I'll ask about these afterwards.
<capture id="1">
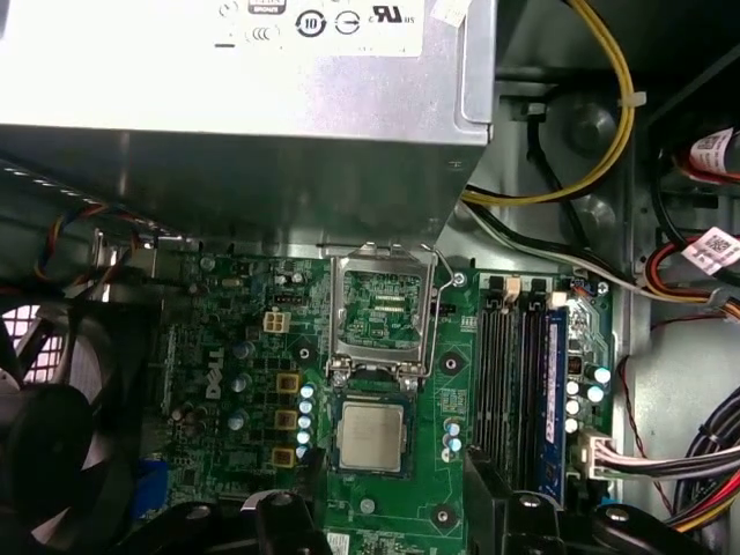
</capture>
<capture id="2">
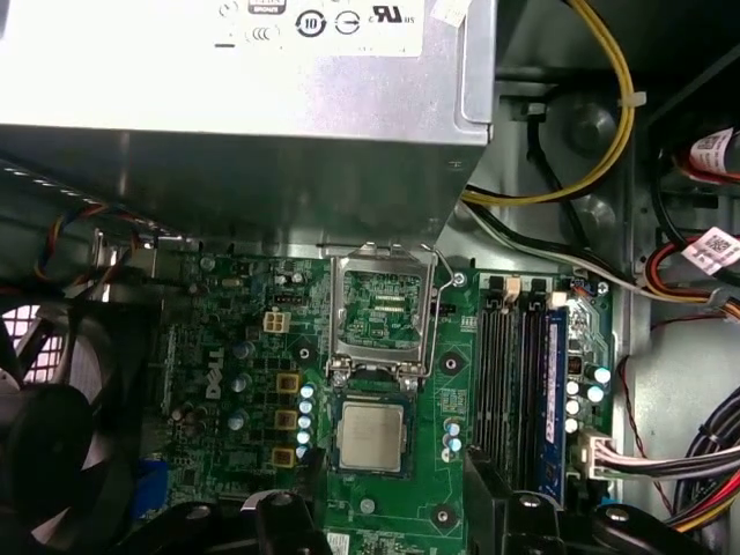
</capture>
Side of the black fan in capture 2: left.
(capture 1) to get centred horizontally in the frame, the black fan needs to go right.
